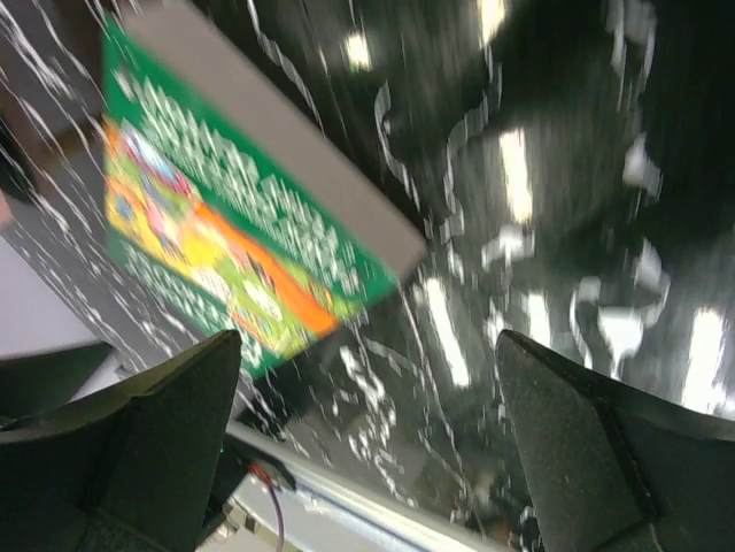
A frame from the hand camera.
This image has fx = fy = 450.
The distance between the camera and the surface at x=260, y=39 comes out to 6.1in.
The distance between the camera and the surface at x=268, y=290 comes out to 8.6in.
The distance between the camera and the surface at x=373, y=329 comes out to 9.3in.
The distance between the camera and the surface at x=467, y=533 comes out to 14.3in.
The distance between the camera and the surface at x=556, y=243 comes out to 5.7in.
